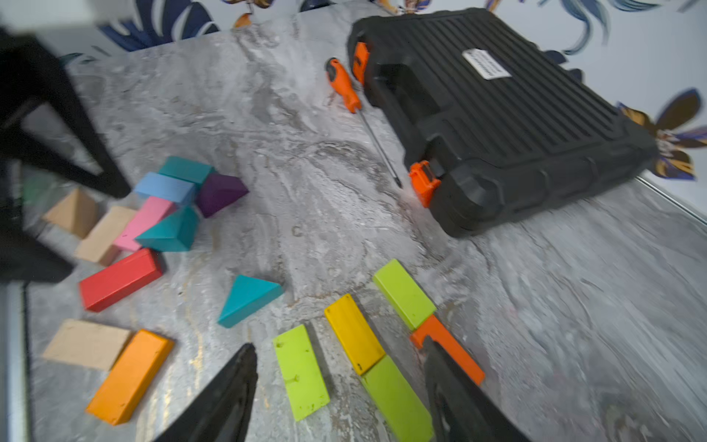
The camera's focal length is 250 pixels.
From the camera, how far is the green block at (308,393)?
It's 7.8 inches away.
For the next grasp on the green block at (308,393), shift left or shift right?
The answer is left.
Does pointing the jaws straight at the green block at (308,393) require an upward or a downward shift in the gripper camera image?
It's down.
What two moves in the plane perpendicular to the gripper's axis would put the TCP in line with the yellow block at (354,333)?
Move 0.4 inches to the right and 4.0 inches down.
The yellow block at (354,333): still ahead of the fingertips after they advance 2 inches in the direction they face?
yes
